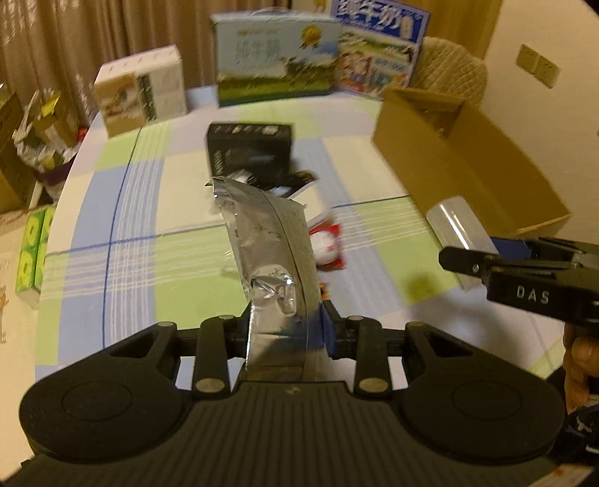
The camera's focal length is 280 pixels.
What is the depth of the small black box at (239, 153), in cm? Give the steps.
Physical span ≈ 12.2 cm
Endpoints: (208, 152), (290, 157)
Span in the image = √((290 − 208)² + (157 − 152)²) = 82 px
Distance from the camera = focal length × physical span / span in the image = 280 × 12.2 / 82 = 41.7 cm
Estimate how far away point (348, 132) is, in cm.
54.5
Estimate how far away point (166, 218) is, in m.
0.375
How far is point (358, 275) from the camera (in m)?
0.349
